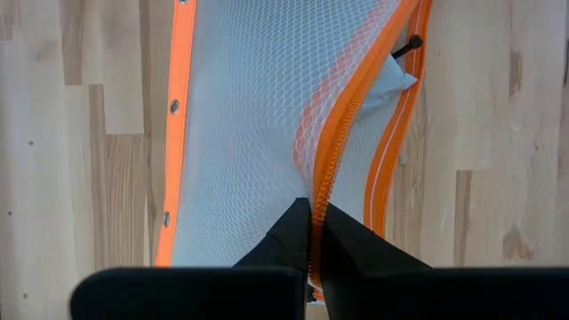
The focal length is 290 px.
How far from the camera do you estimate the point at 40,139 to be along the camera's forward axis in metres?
0.310

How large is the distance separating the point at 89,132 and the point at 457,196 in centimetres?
37.8

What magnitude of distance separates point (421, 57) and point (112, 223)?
13.99 inches

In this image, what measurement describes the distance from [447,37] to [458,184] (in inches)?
5.35

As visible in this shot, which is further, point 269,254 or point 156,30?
point 156,30

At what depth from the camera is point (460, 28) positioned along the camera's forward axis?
260mm

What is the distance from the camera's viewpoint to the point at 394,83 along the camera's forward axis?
0.257 metres

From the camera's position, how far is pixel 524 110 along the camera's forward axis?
25.9cm

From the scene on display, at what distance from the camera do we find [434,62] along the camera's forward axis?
10.39 inches

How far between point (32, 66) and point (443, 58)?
1.372ft

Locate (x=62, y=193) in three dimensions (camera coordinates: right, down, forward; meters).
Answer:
(-0.245, 0.034, 0.311)

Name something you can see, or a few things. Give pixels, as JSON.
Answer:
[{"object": "pouch", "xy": [266, 116]}]

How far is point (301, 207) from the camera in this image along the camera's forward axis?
9.5 centimetres

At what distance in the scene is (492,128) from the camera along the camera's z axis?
10.34 inches

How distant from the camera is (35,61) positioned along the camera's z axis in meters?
0.304

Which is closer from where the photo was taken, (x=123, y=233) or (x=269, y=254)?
(x=269, y=254)

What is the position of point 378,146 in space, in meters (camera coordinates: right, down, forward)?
(0.085, -0.015, 0.266)

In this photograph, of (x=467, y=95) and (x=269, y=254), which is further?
(x=467, y=95)
